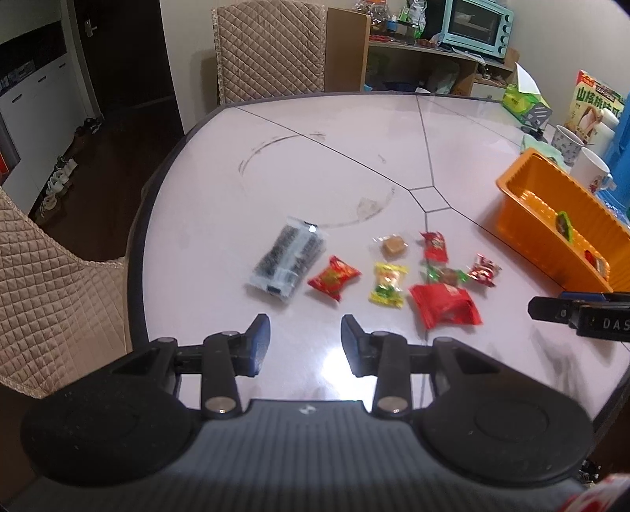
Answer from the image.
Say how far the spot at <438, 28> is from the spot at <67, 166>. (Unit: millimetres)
2534 millimetres
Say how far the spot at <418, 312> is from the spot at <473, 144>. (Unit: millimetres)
408 millimetres
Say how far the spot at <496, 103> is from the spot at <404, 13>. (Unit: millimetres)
767 millimetres
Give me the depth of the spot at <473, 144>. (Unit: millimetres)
483 millimetres
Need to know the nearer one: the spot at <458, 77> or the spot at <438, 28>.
the spot at <438, 28>
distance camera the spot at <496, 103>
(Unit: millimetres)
684 millimetres
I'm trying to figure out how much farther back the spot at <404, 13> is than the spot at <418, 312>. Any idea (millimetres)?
750 millimetres
